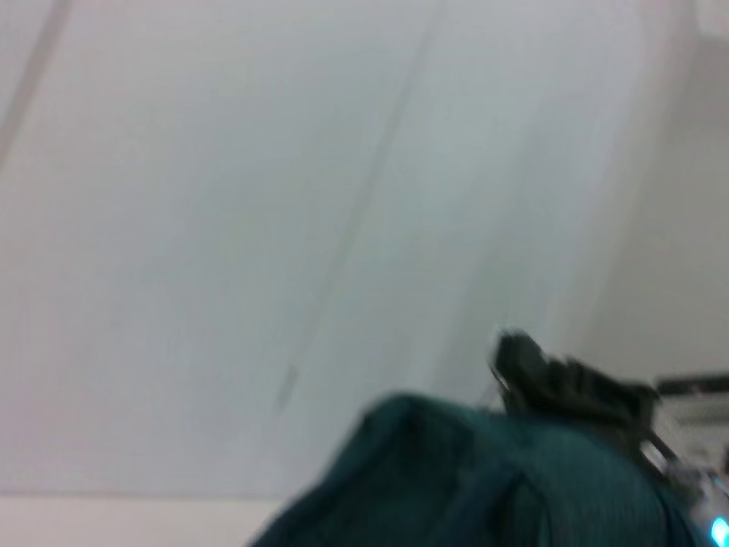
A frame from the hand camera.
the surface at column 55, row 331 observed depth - 0.490 meters
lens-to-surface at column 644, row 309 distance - 1.519 meters
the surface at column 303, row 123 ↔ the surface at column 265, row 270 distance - 0.139 meters
